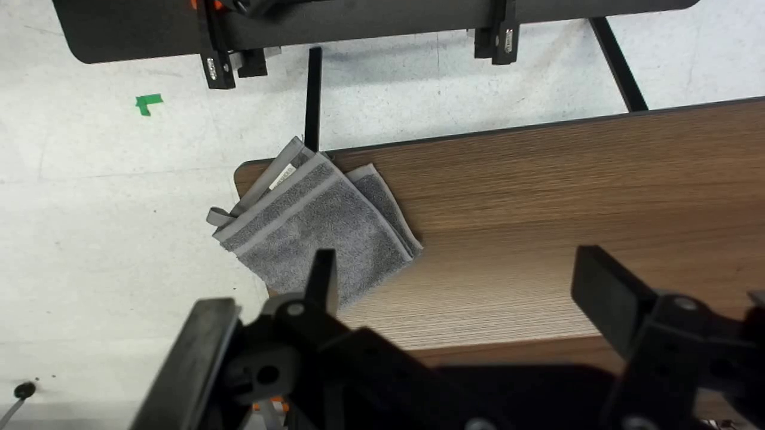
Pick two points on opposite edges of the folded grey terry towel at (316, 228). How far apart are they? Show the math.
Actual size ≈ 17.9 cm
Edges: (266, 169), (369, 290)
Apparent size = √((369 - 266)² + (290 - 169)²) = 159 px
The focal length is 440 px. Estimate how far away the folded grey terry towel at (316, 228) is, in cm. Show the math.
Depth = focal length × actual size / apparent size = 440 × 17.9 / 159 = 49.5 cm
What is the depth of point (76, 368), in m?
1.55
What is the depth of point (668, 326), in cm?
10.3
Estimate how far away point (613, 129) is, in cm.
44.2
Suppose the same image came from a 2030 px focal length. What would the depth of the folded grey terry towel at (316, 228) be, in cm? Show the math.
Depth = focal length × actual size / apparent size = 2030 × 17.9 / 159 = 228.5 cm
